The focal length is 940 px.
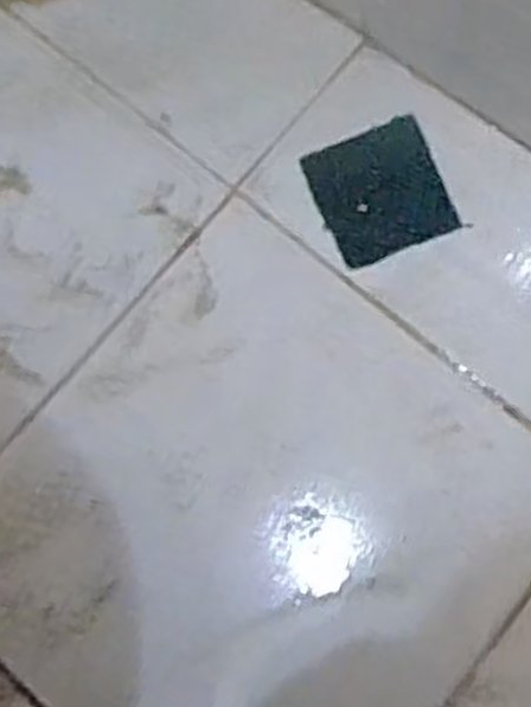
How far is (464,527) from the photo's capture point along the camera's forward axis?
1.873 ft

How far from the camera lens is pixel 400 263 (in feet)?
1.957

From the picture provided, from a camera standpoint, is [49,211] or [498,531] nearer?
[498,531]

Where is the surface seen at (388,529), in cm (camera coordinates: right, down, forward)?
(7.4, 10.3, 58.0)

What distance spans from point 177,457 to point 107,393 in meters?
0.061

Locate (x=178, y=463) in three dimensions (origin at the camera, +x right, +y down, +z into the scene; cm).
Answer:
(-5.1, 6.4, 60.3)

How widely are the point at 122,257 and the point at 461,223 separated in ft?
0.724

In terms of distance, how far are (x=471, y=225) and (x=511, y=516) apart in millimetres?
179

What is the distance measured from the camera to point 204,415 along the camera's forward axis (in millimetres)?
605

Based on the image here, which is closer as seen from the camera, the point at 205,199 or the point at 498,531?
the point at 498,531

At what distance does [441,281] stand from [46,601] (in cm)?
29.9

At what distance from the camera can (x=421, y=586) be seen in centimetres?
57.2

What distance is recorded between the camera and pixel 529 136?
0.584 metres

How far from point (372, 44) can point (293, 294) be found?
181 millimetres

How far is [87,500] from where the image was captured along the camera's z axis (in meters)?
0.610

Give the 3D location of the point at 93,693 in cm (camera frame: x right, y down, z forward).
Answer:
(-9.3, 18.6, 58.6)

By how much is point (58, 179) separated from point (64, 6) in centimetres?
13.2

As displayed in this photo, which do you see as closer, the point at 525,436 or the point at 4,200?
the point at 525,436

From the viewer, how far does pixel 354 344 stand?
1.946 feet

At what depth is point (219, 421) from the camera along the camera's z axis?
23.78 inches

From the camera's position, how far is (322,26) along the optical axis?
2.031ft
